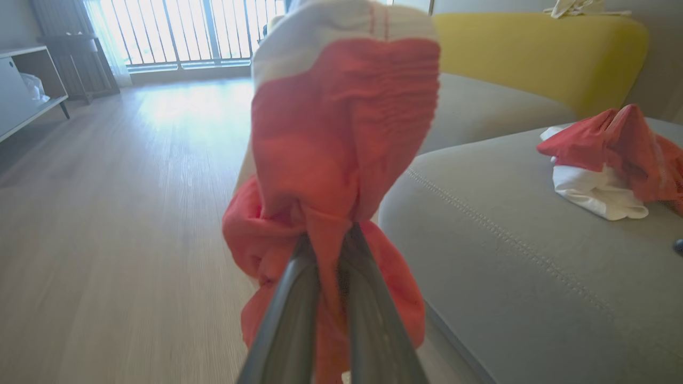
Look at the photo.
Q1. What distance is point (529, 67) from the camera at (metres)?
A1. Close to 1.08 metres.

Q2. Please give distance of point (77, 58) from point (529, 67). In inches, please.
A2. Straight line: 126 inches.

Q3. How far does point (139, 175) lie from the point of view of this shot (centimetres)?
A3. Depth: 115 centimetres.

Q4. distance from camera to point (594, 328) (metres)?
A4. I'd say 0.27 metres.

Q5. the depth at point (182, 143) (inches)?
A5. 57 inches or so.

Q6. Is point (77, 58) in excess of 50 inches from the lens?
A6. Yes

